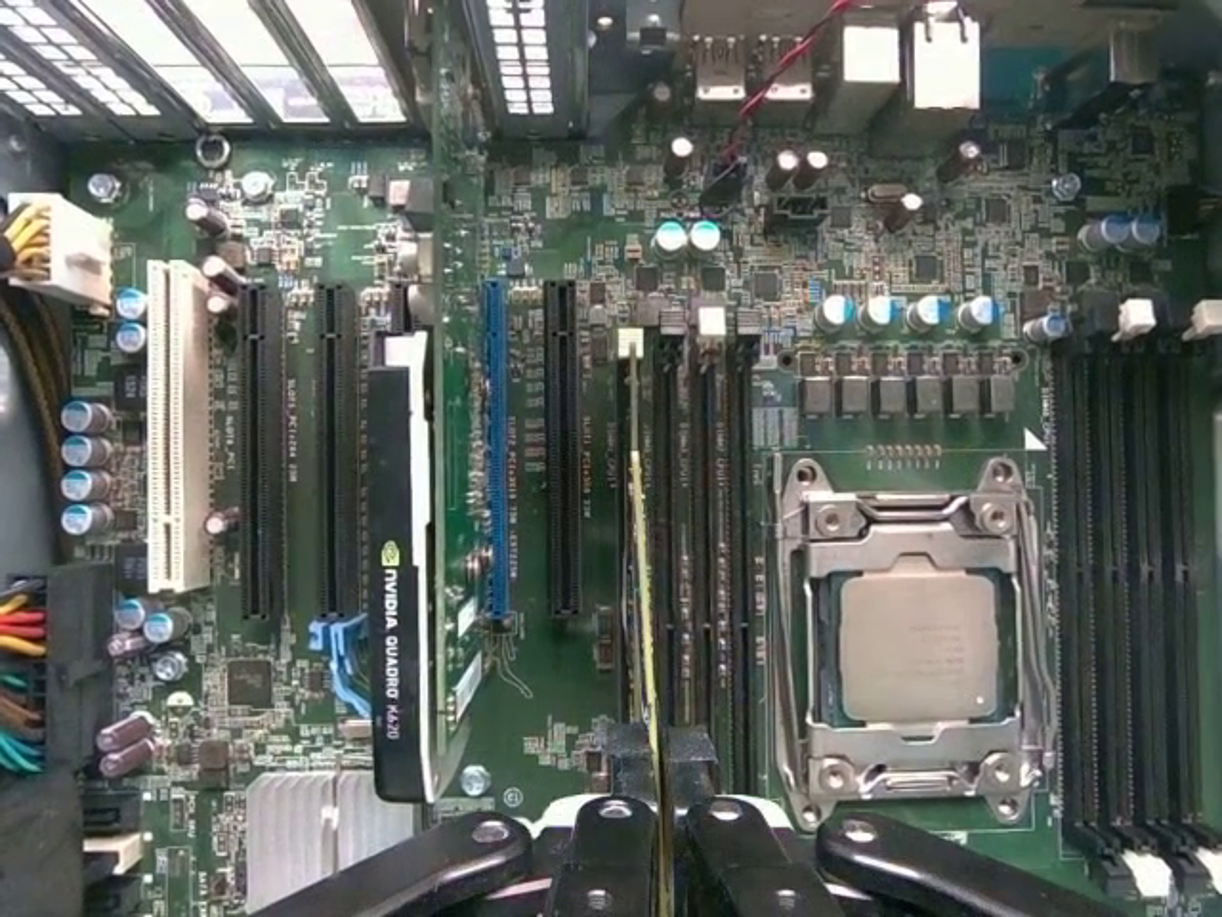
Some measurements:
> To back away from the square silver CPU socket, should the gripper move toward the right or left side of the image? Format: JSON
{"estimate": "left"}
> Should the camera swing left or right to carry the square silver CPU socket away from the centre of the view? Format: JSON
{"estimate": "left"}
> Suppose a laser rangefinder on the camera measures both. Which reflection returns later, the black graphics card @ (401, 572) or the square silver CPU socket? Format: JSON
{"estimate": "the square silver CPU socket"}
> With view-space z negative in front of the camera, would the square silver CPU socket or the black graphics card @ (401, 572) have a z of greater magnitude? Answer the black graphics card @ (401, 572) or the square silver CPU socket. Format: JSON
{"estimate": "the square silver CPU socket"}
